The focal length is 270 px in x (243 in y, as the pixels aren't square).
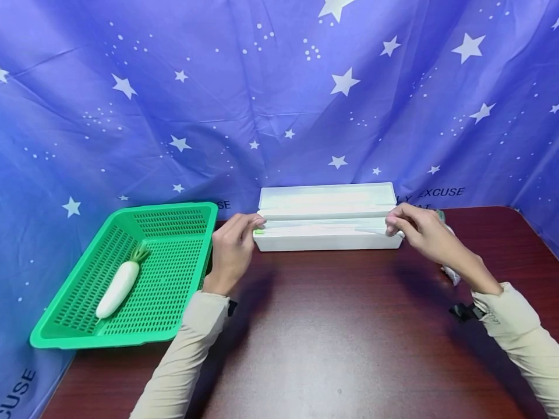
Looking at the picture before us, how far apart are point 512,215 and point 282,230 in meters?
0.600

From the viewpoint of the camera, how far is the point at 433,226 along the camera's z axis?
0.386 metres

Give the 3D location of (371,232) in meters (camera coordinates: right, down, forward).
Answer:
(0.205, 0.057, 0.585)

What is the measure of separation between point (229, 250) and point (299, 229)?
0.224 m

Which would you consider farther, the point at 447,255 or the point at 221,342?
the point at 221,342

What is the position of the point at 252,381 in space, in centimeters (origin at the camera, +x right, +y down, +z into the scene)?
(-4.6, 33.0, 47.6)

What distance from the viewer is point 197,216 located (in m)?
0.712

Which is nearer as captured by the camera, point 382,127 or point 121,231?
point 382,127

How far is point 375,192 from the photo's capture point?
0.644 meters

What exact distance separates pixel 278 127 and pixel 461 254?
401mm

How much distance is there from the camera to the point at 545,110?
1.565ft

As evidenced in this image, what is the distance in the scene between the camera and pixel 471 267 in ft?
1.167

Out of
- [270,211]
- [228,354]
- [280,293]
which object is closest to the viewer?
[228,354]

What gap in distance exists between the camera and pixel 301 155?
23.60 inches

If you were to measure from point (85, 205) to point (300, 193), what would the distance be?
1.566 feet

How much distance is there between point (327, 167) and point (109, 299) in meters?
0.568

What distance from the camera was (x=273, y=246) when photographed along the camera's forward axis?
25.40 inches

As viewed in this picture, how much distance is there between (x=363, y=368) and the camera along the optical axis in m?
0.456

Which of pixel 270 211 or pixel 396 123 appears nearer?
pixel 396 123

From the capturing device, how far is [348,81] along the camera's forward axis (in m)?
0.448

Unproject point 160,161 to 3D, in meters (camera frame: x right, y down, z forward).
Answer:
(-0.262, -0.118, 0.628)

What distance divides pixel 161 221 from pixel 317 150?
445 millimetres

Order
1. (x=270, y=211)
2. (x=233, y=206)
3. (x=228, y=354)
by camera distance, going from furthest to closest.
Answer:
(x=233, y=206) > (x=270, y=211) > (x=228, y=354)
